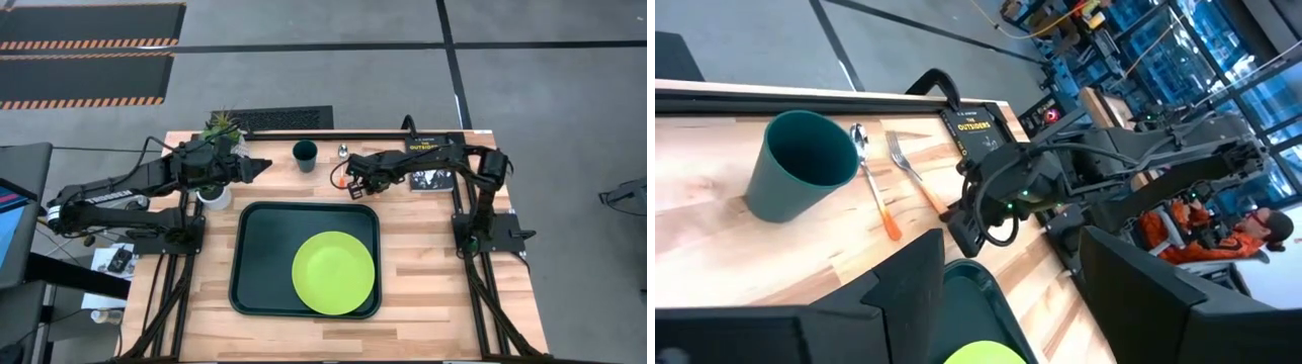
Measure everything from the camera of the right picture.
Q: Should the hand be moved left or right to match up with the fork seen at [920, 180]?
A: Left, that's it.
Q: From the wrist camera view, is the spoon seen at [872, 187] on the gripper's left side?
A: yes
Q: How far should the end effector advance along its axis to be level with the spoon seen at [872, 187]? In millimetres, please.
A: About 327 mm along the axis.
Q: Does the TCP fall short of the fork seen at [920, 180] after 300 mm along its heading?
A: yes
